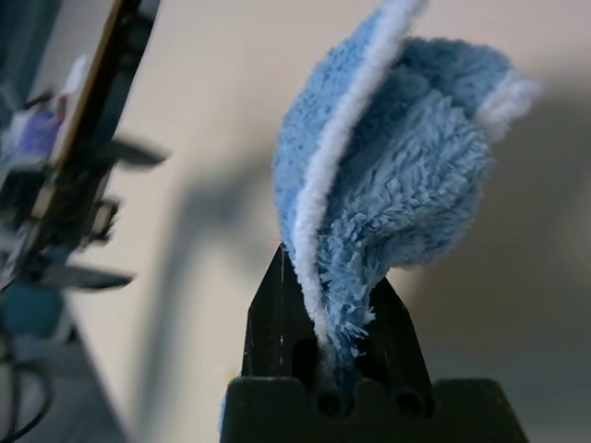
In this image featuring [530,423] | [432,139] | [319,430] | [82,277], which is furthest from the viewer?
[82,277]

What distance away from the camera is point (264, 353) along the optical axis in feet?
0.261

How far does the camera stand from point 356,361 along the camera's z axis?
0.084 m

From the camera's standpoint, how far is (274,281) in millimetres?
99

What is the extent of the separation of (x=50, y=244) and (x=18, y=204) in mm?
34

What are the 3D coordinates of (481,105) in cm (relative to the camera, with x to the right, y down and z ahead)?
(4.5, -2.7, 8.6)

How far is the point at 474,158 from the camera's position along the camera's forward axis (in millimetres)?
82

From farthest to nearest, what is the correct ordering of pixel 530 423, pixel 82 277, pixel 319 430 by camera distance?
pixel 82 277, pixel 530 423, pixel 319 430

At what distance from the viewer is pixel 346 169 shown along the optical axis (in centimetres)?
8.9

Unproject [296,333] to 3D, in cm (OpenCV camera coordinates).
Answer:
(0.1, 2.5, 8.1)

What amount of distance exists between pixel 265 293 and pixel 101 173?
0.245m

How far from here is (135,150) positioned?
0.922 ft

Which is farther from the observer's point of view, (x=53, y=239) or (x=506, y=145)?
(x=53, y=239)

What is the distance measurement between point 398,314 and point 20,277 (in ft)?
0.856

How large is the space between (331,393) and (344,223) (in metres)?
0.037

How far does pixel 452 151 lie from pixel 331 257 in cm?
3.7

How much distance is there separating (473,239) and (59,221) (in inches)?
10.82

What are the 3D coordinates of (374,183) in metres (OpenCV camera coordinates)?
(0.020, -0.009, 0.086)

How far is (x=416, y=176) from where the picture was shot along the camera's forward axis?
84mm

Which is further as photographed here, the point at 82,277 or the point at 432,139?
the point at 82,277

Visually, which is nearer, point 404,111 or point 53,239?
point 404,111

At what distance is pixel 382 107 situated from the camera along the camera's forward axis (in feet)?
0.288

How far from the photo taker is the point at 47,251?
0.256 metres
